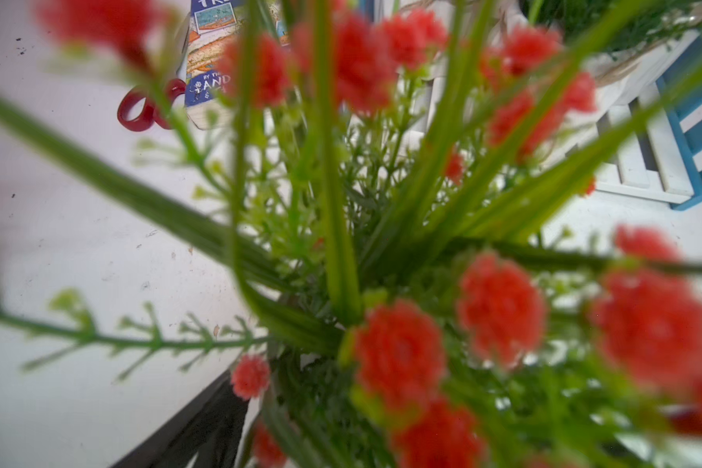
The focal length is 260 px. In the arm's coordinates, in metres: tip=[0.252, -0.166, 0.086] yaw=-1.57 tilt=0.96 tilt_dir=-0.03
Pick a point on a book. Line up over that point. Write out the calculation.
Book: at (216, 13)
Going straight down, the gripper lands at: (370, 377)
Gap right in the picture ≈ -0.163 m
Gap up in the picture ≈ 0.311 m
Picture right, in the arm's axes = (cos(yaw), sin(yaw)) = (cos(-1.57), sin(-1.57)) = (0.001, -1.000)
Picture up, in the arm's axes = (-sin(yaw), cos(yaw)) = (1.000, 0.001)
Move = gap right × picture right + gap up × picture up = -0.163 × (0.001, -1.000) + 0.311 × (1.000, 0.001) = (0.311, 0.163) m
Target = tip + move = (0.252, -0.166) + (0.311, 0.163) = (0.563, -0.003) m
Length of the move = √(0.311² + 0.163²) = 0.351 m
Lined up before moving (within 0.02 m)? 0.351 ≥ 0.02, so no
